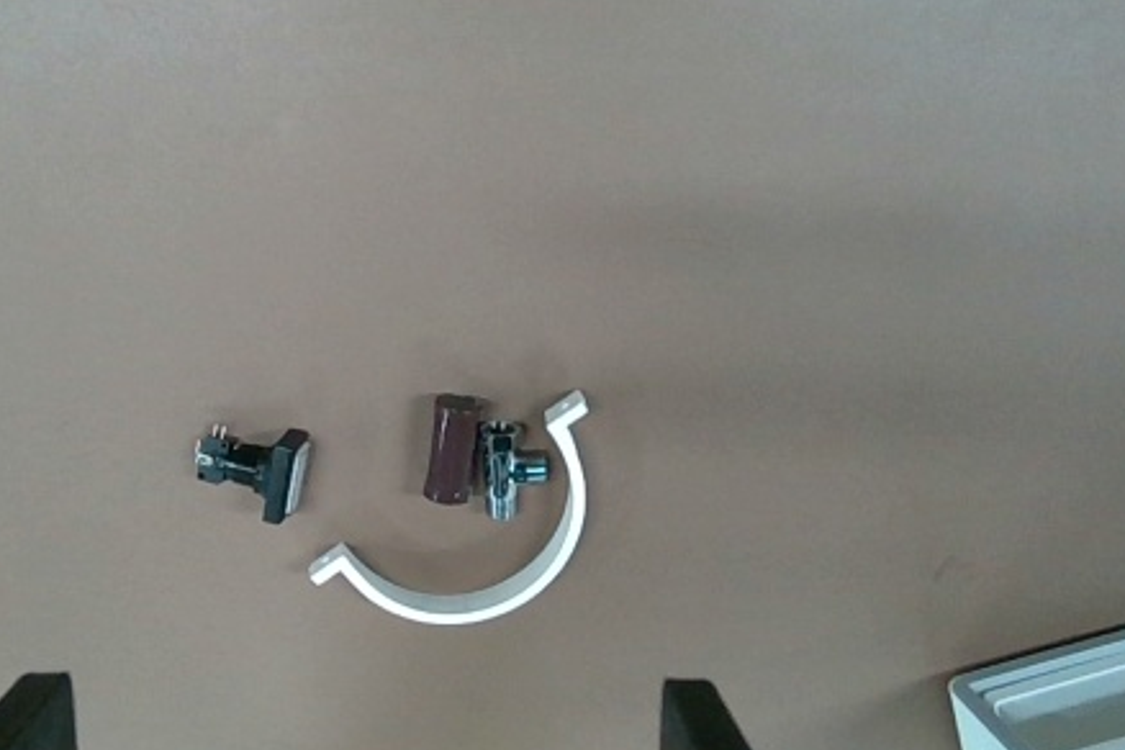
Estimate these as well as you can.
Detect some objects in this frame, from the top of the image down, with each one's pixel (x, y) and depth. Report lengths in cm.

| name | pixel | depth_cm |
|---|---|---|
| dark brown cylinder | [455, 417] | 58.3 |
| black metal fitting | [507, 468] | 59.5 |
| black metal fitting | [278, 471] | 58.2 |

